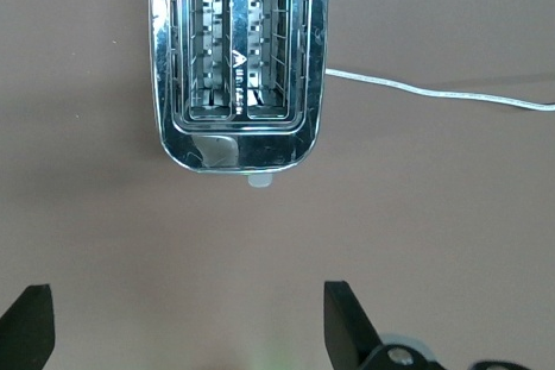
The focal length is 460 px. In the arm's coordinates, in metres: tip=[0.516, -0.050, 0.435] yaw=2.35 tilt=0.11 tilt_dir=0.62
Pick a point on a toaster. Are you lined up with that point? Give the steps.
Toaster: at (238, 79)
Spot straight below the gripper: (209, 125)
Offset right in the image ~ 0.026 m
Offset up in the image ~ 0.040 m
Image right, in the arm's axes = (cos(yaw), sin(yaw)) = (cos(2.35), sin(2.35)) = (-0.703, 0.711)
Image up, in the arm's axes = (-sin(yaw), cos(yaw)) = (-0.711, -0.703)
Move = offset right * image right + offset up * image up = 0.026 * (-0.703, 0.711) + 0.040 * (-0.711, -0.703) = (-0.047, -0.010) m
Goal = tip + move = (0.516, -0.050) + (-0.047, -0.010) = (0.469, -0.060) m
Distance to move = sqrt((-0.047)**2 + (-0.010)**2) = 0.048 m
Lined up (within 0.02 m)? 0.048 >= 0.02, so no
